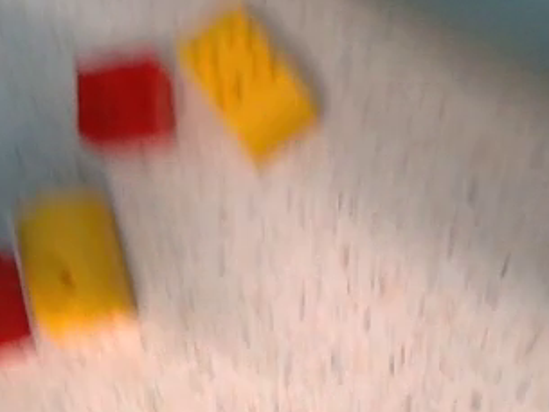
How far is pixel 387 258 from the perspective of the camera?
0.843 feet

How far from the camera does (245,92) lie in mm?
263

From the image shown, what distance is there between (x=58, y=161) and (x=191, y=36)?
0.251ft

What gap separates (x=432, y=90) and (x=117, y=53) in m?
0.132

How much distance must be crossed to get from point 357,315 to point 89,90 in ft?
0.432

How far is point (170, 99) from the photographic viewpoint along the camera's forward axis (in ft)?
0.913

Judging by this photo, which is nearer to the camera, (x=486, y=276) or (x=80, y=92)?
(x=486, y=276)

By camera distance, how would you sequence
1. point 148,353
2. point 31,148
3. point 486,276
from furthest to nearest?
point 31,148, point 148,353, point 486,276

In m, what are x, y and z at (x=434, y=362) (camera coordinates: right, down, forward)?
(0.056, 0.055, 0.246)

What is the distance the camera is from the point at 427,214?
0.257 meters

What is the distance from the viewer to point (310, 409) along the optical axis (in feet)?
0.825

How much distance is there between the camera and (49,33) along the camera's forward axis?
1.014ft

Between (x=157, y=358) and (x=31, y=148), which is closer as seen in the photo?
(x=157, y=358)

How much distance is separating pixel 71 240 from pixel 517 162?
16.4cm

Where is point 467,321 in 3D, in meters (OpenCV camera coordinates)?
(0.068, 0.041, 0.246)

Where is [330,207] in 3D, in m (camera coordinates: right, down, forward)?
(0.021, 0.001, 0.266)

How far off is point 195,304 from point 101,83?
3.60 inches

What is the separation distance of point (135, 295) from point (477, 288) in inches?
5.06

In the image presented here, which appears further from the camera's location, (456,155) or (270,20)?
(270,20)

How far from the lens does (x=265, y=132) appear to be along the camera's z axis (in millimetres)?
264

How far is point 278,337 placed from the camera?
259 mm

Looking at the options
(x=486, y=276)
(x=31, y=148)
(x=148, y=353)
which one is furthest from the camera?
(x=31, y=148)

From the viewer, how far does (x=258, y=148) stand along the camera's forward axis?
266 millimetres
